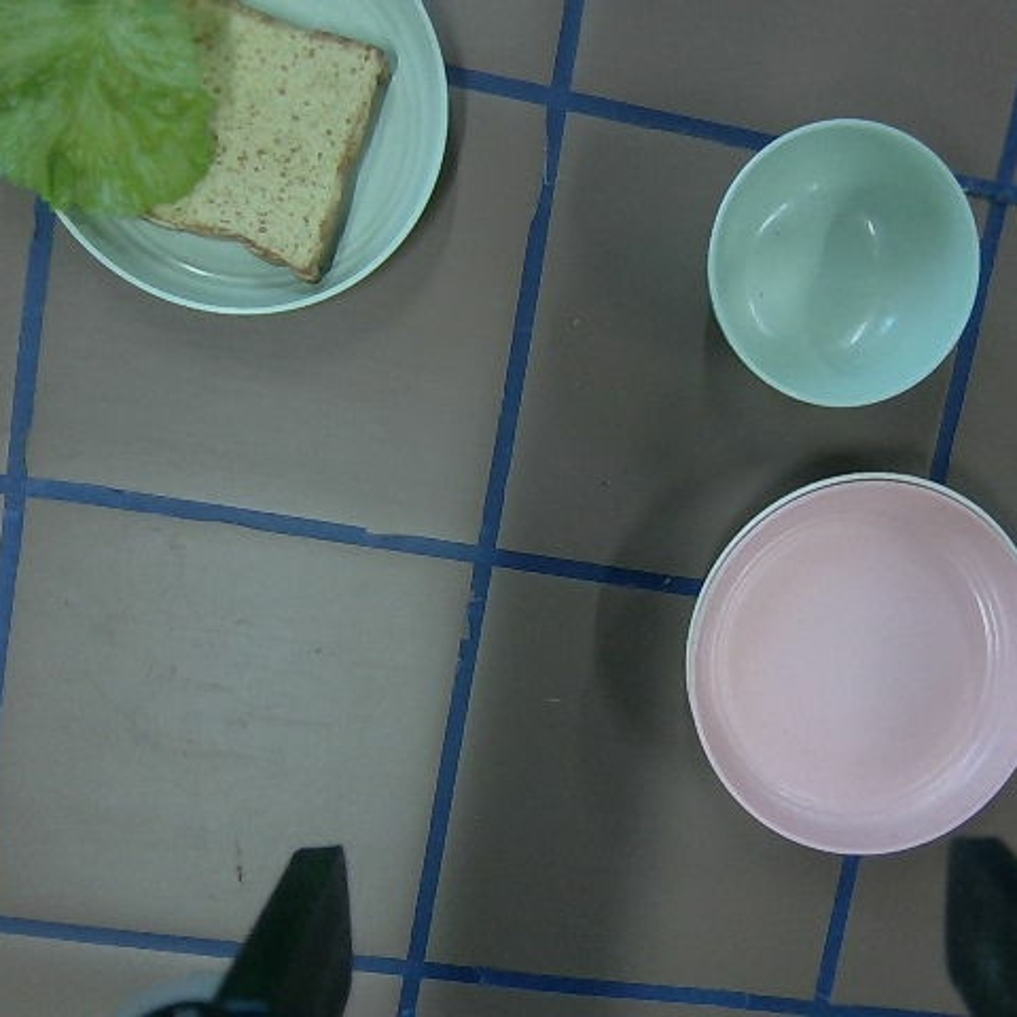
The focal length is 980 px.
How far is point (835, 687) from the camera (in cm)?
55.5
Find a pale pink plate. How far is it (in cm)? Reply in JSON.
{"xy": [867, 655], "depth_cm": 55.5}
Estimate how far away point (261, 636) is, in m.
0.527
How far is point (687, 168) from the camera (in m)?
0.520
